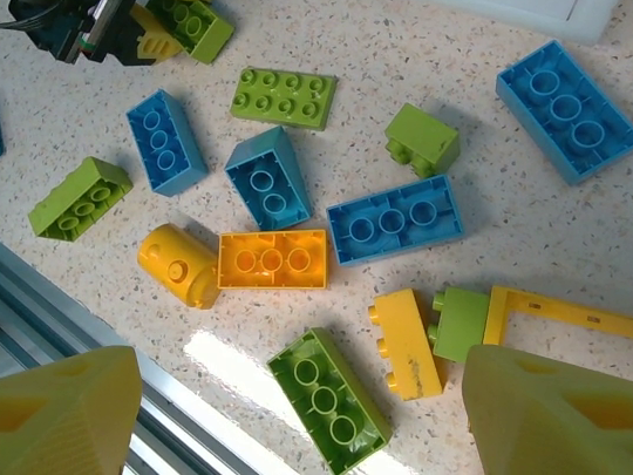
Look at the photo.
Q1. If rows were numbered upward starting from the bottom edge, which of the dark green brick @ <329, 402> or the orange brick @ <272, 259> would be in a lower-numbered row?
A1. The dark green brick.

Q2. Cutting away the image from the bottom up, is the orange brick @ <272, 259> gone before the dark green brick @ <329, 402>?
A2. No.

